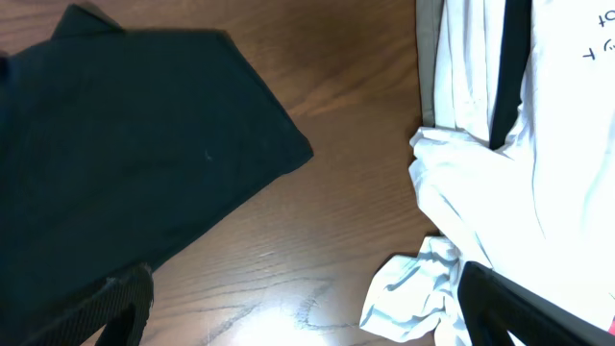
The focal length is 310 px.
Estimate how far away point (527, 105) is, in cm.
30.3
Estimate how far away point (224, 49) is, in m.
0.355
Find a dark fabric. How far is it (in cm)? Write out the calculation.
Pixel: (150, 134)
Edge pixels: (25, 51), (171, 256)
Apparent size = √((171 - 25)² + (256 - 51)²) = 252 px
True size ≈ 29.4 cm
Distance = focal length × true size / apparent size = 310 × 29.4 / 252 = 36.2 cm
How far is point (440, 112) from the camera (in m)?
0.320
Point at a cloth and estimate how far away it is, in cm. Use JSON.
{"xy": [515, 200], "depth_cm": 28.6}
